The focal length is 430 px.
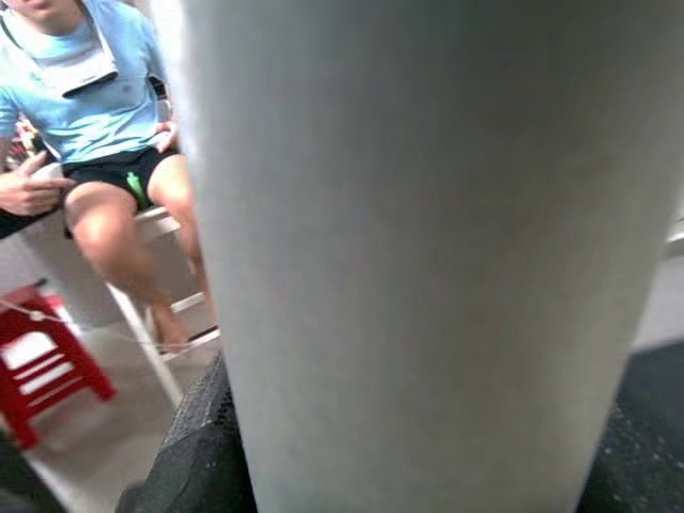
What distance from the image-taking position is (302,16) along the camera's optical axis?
0.04 meters

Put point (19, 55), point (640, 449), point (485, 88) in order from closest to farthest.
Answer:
point (485, 88), point (640, 449), point (19, 55)

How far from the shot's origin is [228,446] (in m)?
0.06

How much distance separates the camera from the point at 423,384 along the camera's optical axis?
5.0 centimetres

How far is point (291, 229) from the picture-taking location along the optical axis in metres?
0.05

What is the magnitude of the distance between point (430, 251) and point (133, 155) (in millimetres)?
1336

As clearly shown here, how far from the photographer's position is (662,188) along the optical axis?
4.5cm

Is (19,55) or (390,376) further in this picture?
(19,55)

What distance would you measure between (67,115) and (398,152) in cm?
134.9

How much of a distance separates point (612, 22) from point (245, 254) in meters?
0.04

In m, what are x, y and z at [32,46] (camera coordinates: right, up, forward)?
(-0.743, 0.505, 1.042)

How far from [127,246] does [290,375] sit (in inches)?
48.02

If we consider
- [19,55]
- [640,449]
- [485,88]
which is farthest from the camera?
[19,55]

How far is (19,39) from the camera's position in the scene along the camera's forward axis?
103.0 cm

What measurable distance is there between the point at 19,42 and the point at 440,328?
1.36 m

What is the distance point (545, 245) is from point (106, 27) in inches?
52.55

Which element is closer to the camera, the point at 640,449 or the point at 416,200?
the point at 416,200

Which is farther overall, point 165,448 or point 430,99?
point 165,448

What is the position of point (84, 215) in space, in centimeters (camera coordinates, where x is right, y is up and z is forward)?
(-63.6, 10.2, 107.2)

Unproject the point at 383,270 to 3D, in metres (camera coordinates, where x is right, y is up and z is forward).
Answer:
(0.004, -0.002, 0.045)

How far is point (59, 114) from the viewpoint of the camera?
1.12m

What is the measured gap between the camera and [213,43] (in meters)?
0.04

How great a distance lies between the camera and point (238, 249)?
52 millimetres
